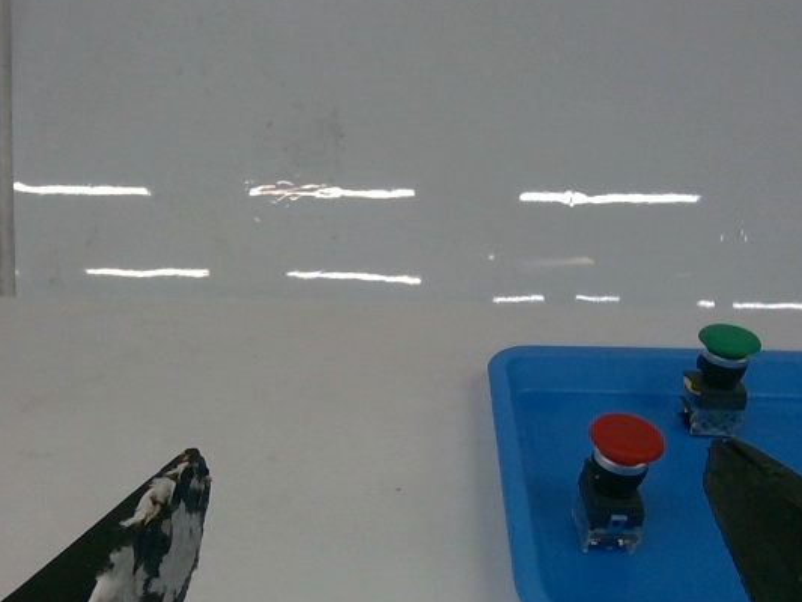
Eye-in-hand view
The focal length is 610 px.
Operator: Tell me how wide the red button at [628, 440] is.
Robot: 39 mm
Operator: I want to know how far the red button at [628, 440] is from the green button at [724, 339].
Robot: 145 mm
